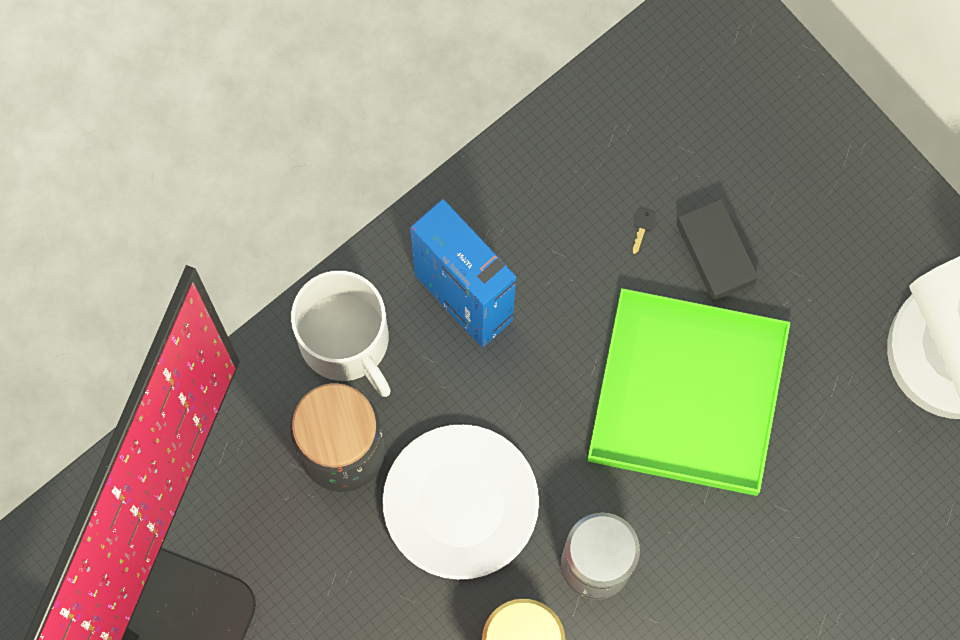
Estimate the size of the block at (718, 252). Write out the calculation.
True size: about 8.7 cm
Edge pixels: (698, 209), (736, 291)
Apparent size = sqrt((736 - 698)^2 + (291 - 209)^2) = 90 px
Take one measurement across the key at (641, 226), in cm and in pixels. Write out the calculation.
True size: about 4.4 cm
Edge pixels: (633, 253), (647, 210)
Apparent size = sqrt((647 - 633)^2 + (253 - 210)^2) = 45 px
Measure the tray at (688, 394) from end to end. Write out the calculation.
True size: about 17.5 cm
Edge pixels: (672, 478), (707, 306)
Apparent size = sqrt((707 - 672)^2 + (478 - 306)^2) = 176 px
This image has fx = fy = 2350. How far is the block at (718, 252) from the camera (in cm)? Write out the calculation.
Distance from the camera = focal length * true size / apparent size = 2350 * 8.7 / 90 = 227.2 cm
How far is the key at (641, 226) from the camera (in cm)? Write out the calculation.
Distance from the camera = focal length * true size / apparent size = 2350 * 4.4 / 45 = 229.8 cm
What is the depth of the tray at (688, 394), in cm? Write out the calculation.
Distance from the camera = focal length * true size / apparent size = 2350 * 17.5 / 176 = 233.7 cm
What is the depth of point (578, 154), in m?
2.29
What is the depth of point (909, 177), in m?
2.29
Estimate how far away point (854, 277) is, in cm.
226.8
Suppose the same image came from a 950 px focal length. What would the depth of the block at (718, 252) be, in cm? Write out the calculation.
Distance from the camera = focal length * true size / apparent size = 950 * 8.7 / 90 = 91.8 cm
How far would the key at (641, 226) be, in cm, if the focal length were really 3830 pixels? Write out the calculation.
Distance from the camera = focal length * true size / apparent size = 3830 * 4.4 / 45 = 374.5 cm
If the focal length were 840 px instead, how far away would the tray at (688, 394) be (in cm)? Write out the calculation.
Distance from the camera = focal length * true size / apparent size = 840 * 17.5 / 176 = 83.5 cm
